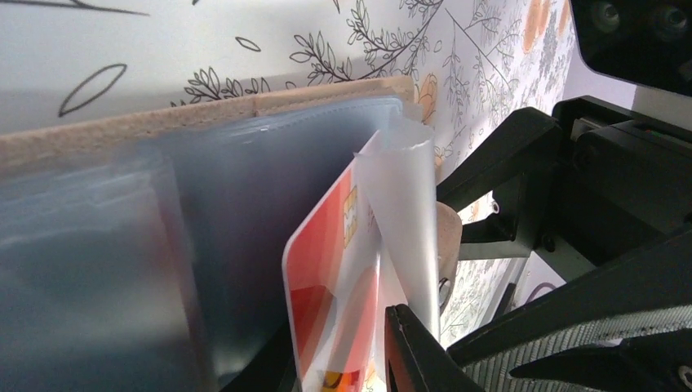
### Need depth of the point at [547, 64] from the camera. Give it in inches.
13.3in.

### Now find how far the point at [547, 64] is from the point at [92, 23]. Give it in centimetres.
I get 38.4cm.

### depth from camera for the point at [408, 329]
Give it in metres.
Maybe 0.075m.

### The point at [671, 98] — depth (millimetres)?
112mm, roughly.

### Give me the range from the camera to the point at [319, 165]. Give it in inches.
3.3in from the camera.

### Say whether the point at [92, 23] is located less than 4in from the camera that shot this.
yes

